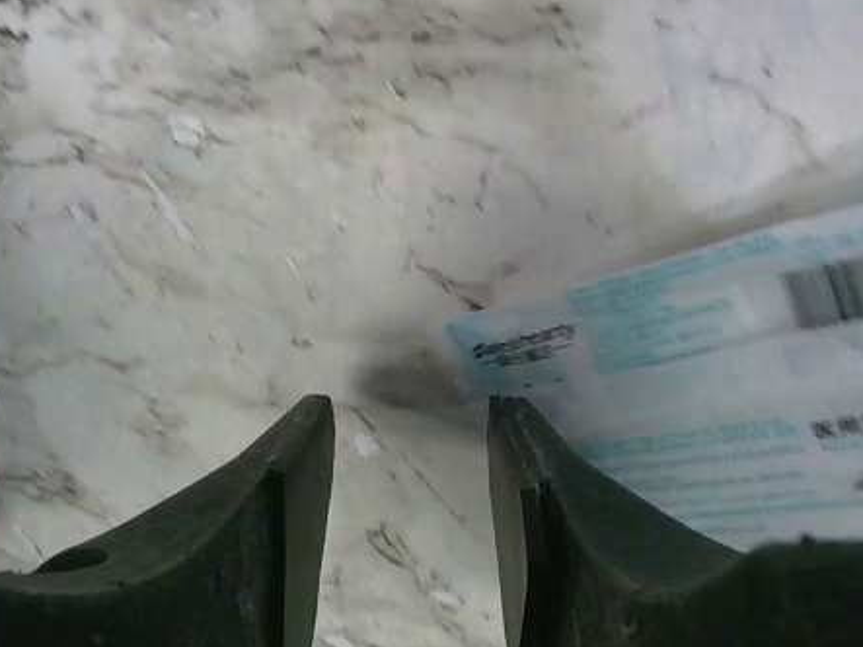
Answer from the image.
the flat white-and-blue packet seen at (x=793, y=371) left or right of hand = right
